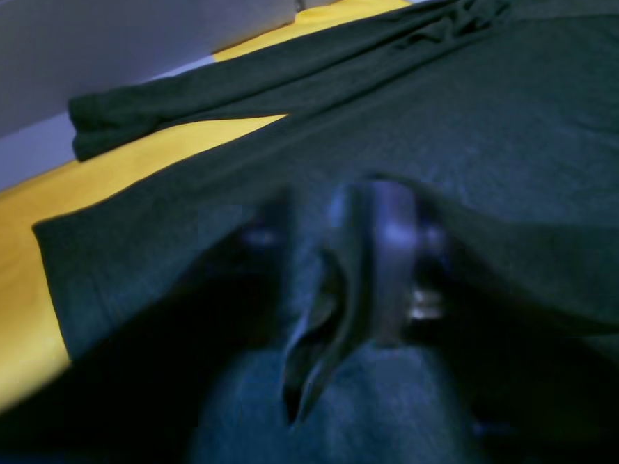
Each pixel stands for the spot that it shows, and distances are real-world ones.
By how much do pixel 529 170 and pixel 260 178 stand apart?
231 mm

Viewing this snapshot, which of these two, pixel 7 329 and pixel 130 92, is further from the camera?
pixel 130 92

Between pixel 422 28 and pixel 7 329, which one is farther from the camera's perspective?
pixel 422 28

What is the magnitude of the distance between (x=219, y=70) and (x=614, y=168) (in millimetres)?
375

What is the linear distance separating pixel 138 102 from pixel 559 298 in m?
0.400

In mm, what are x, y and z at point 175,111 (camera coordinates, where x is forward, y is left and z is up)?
(363, 124, 112)

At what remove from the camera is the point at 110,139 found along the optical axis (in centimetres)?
35.6

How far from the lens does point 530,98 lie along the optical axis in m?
0.348

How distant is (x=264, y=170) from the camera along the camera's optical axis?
326 millimetres

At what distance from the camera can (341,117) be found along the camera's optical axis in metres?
0.344

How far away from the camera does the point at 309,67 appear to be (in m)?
0.378

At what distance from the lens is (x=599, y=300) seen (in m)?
0.260

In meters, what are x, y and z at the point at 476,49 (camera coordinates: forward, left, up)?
(0.383, -0.175, 0.190)

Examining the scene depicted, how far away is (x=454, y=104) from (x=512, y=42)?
120 mm

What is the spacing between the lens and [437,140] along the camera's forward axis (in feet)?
1.079

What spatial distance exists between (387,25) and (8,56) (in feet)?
1.129

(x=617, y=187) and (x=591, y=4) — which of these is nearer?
(x=617, y=187)

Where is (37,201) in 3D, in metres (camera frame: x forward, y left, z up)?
(0.332, 0.226, 0.025)

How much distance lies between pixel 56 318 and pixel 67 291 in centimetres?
2.1

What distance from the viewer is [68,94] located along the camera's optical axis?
36.7cm

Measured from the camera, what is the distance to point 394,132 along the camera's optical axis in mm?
334
